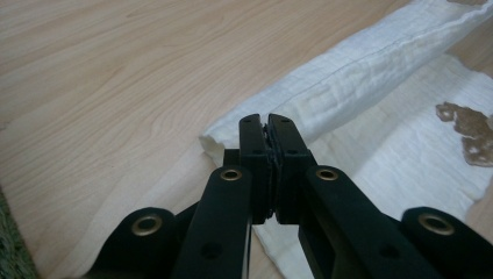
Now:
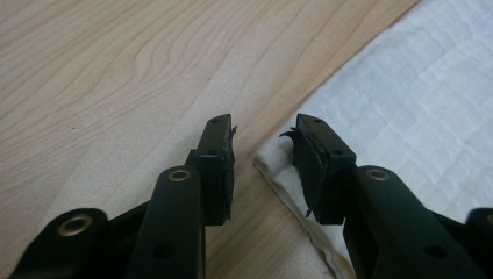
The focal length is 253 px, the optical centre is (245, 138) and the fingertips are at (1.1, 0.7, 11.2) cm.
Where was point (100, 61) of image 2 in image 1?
[130, 126]
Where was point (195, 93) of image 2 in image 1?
[187, 146]
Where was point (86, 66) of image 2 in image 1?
[122, 130]
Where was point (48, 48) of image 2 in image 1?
[100, 119]
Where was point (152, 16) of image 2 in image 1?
[163, 99]
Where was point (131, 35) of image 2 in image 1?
[150, 110]
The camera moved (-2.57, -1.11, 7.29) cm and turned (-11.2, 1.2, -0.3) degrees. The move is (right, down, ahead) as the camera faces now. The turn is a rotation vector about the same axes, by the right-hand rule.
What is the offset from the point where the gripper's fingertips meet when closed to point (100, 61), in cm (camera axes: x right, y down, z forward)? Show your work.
In image 1: (130, 126)
Lens distortion: small
Corrected for the turn = (130, 126) rotated by (11.2, -1.2, 0.3) degrees = (120, 74)
Parallax in x = 120 - 100 = 20 px
Pixels from centre = 120 - 245 = -125 px
Depth = (focal length × move right - pixels from centre × move ahead) / parallax = (253 × (-2.57) - (-125) × 7.29) / 20 = (-650.21 - (-911.25)) / 20 = 261.04 / 20 = 13.1 cm
Right of the camera = (x - centre x) × depth / focal length = (100 - 245) × 13.1 / 253 = -7.5 cm
Down from the camera = (y - centre y) × depth / focal length = (61 - 138) × 13.1 / 253 = -4.0 cm
From the fingertips = (right, down, depth) - fingertips = (-7.5, -4.0, 13.1) - (1.1, 0.7, 11.2) = (-8.6, -4.7, 1.9) cm
Is that point where the fingertips would close? no
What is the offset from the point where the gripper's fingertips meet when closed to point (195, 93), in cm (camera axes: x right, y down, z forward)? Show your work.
In image 1: (187, 146)
Lens distortion: small, but the shift is too small to rely on once the turn is undone
Depth by eye ≈ 12.1 cm
Right of the camera = (x - centre x) × depth / focal length = (195 - 245) × 12.1 / 253 = -2.4 cm
Down from the camera = (y - centre y) × depth / focal length = (93 - 138) × 12.1 / 253 = -2.2 cm
From the fingertips = (right, down, depth) - fingertips = (-2.4, -2.2, 12.1) - (1.1, 0.7, 11.2) = (-3.5, -2.9, 0.9) cm
Is that point where the fingertips would close? no
